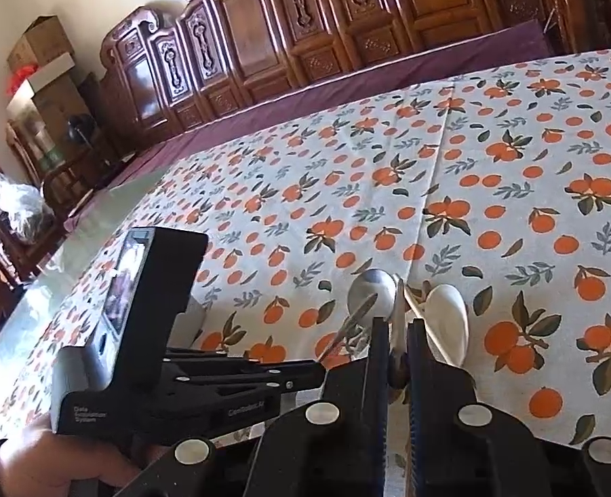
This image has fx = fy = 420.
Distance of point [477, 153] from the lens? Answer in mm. 428 mm or so.
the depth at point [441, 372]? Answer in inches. Somewhere near 3.6 in.
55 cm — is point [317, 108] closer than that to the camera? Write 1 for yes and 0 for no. 0
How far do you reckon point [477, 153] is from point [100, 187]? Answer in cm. They're about 184.1 cm apart.
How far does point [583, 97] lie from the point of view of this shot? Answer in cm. About 40.8 cm from the camera.
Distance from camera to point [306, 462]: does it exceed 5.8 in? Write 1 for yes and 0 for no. 0
